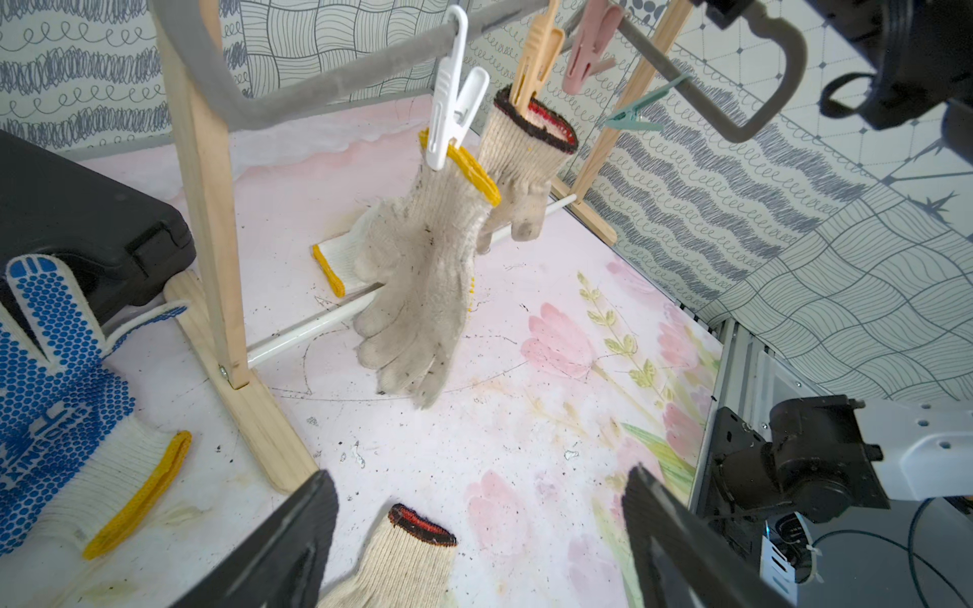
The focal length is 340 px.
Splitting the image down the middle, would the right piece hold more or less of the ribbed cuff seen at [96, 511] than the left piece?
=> less
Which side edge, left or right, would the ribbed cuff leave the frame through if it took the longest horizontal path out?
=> right
